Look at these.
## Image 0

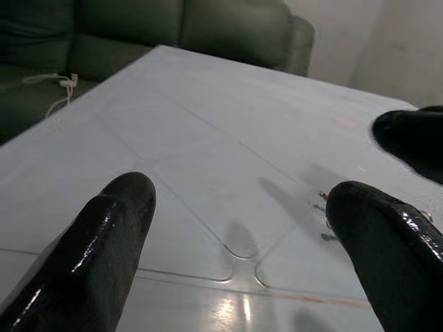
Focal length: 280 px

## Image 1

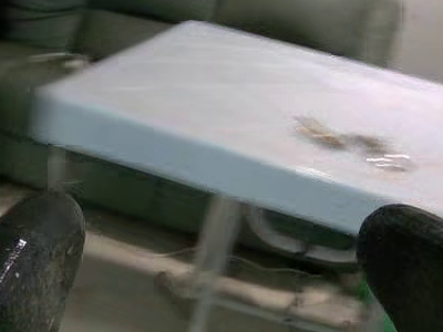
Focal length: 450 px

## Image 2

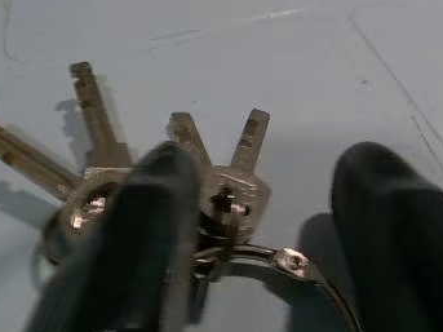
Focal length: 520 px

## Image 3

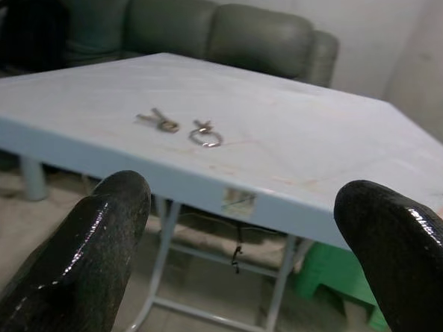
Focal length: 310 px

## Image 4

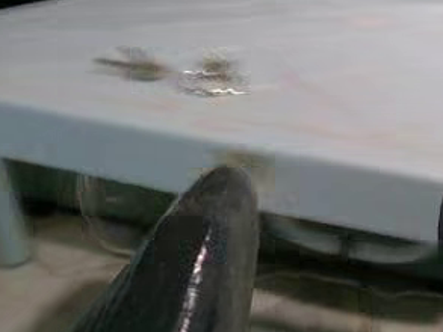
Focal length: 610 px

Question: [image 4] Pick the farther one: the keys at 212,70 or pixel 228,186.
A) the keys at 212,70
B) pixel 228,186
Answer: A) the keys at 212,70

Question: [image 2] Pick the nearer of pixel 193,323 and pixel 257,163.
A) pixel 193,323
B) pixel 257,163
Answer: A) pixel 193,323

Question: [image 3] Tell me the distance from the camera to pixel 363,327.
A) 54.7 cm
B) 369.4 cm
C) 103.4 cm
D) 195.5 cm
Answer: C) 103.4 cm

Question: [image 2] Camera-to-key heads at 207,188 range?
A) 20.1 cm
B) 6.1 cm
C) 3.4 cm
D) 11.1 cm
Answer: D) 11.1 cm

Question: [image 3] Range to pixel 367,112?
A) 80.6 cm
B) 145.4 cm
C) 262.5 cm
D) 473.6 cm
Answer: A) 80.6 cm

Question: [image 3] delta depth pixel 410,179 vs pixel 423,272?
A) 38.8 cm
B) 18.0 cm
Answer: A) 38.8 cm

